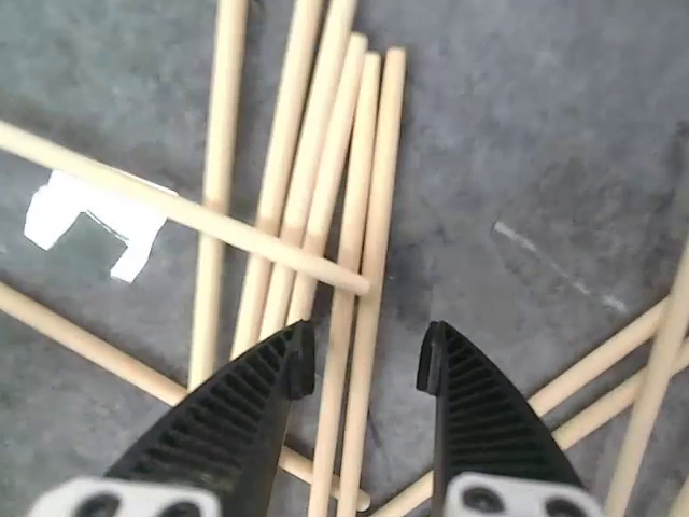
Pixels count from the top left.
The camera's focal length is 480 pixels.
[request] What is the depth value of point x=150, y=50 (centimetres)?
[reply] 11.7 cm
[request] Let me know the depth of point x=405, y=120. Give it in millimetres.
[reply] 122 mm
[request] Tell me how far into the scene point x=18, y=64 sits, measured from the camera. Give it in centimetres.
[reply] 11.7 cm
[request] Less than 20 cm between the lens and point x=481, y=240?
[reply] yes
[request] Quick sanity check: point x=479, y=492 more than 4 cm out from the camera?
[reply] yes
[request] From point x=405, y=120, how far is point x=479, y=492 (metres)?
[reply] 0.085 m
